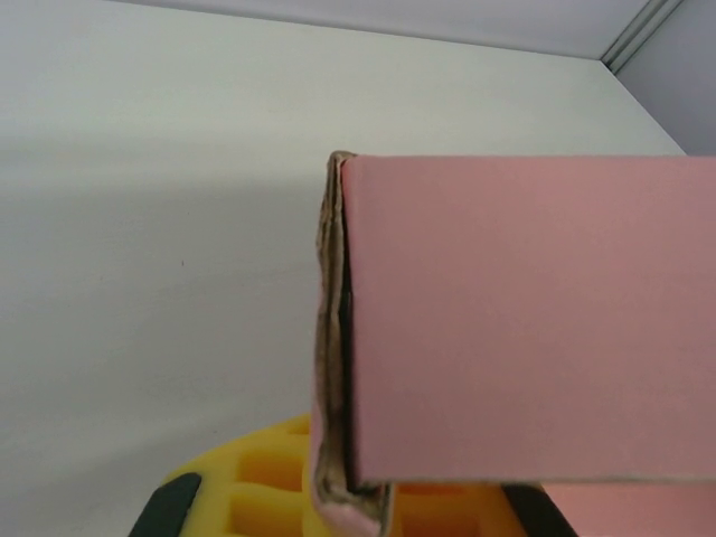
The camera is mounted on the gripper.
On which side, left or right, of the fingers is the pink folded-card paper box at [518, 313]?
Answer:
Should be right.
